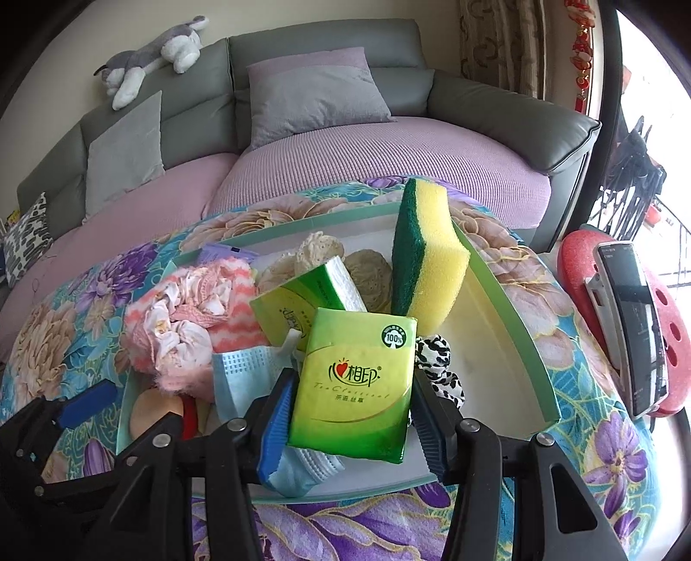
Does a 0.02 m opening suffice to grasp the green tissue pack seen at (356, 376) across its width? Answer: Nope
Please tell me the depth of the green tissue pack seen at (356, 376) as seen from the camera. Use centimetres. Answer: 10.2 cm
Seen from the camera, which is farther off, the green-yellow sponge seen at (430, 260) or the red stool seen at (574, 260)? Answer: The red stool
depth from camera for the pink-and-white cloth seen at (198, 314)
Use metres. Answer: 0.151 m
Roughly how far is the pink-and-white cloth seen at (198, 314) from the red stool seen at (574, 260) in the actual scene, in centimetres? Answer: 38.9 cm
